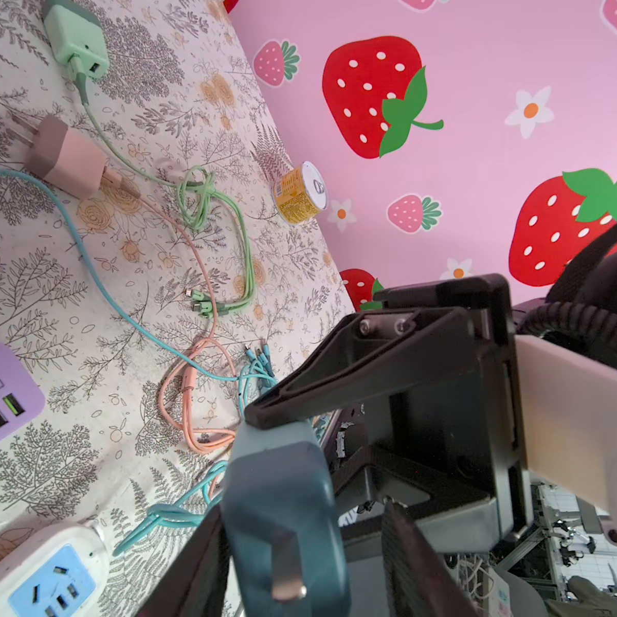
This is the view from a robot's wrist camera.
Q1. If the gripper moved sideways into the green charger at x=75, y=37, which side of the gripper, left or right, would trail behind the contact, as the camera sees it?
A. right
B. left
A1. A. right

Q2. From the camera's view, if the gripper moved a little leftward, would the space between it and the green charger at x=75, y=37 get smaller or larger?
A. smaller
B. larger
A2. A. smaller

